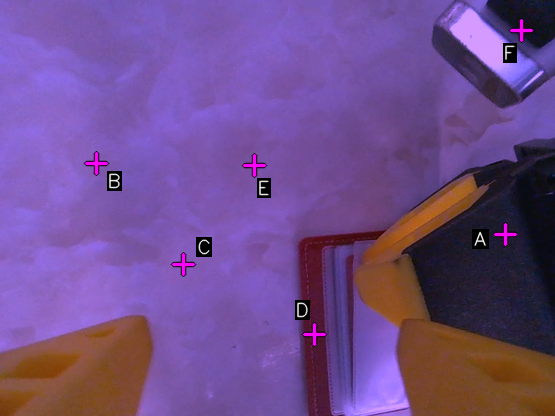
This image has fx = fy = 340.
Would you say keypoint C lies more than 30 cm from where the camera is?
no

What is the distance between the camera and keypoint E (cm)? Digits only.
17.8

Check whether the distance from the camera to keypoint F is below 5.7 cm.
no

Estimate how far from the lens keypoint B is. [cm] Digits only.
16.6

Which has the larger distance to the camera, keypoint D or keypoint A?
keypoint D

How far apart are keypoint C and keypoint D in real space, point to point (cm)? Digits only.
7.9

